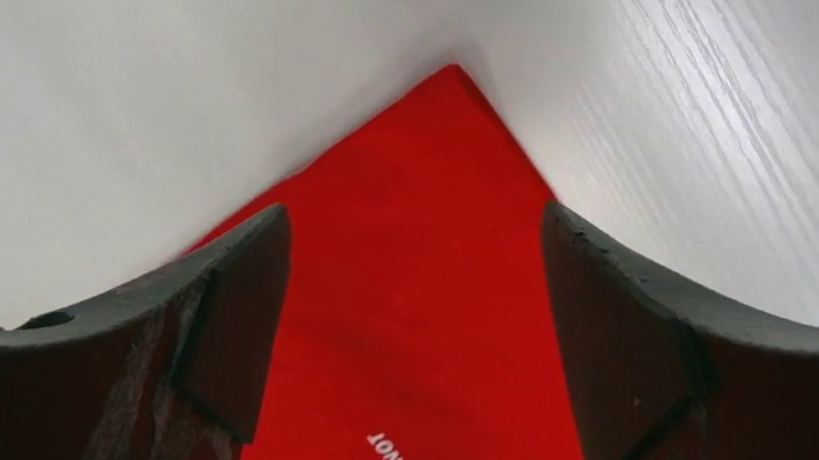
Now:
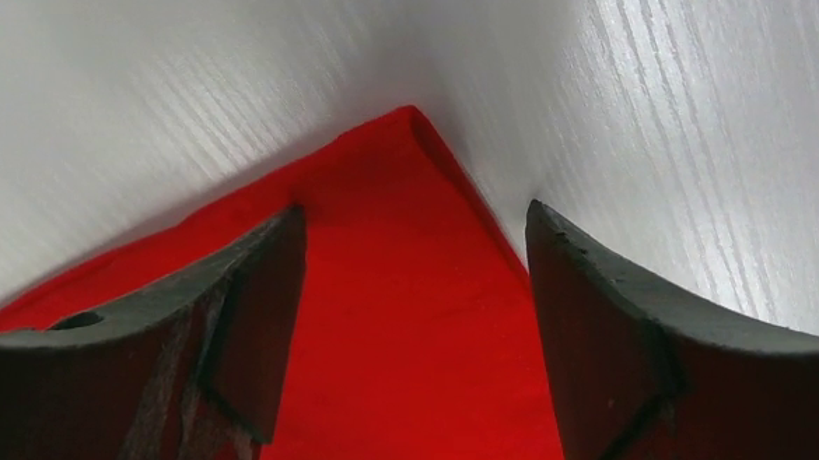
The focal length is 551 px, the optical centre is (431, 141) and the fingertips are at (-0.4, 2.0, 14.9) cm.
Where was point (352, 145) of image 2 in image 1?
[417, 98]
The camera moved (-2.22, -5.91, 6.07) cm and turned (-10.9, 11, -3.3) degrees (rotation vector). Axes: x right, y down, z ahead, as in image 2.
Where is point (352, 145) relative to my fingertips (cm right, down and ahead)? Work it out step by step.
In image 1: (417, 98)
Lens distortion: small
With the camera's turn undone = (417, 98) rotated by (10.9, -11, 3.3) degrees = (312, -17)
Shift in y = -17 - 145 = -162 px
Pixels from centre = -17 - 141 = -158 px
Depth = (focal length * move down - pixels from centre * move ahead) / shift = (551 * (-5.91) - (-158) * 6.07) / (-162) = (-3256.41 - (-959.06)) / (-162) = -2297.35 / (-162) = 14.2 cm
Right of the camera = (x - centre x) * depth / focal length = (352 - 431) * 14.2 / 551 = -2.0 cm
Down from the camera = (y - centre y) * depth / focal length = (145 - 141) * 14.2 / 551 = 0.1 cm
From the fingertips = (right, down, depth) - fingertips = (-2.0, 0.1, 14.2) - (-0.4, 2.0, 14.9) = (-1.6, -1.9, -0.7) cm
Between the fingers? maybe
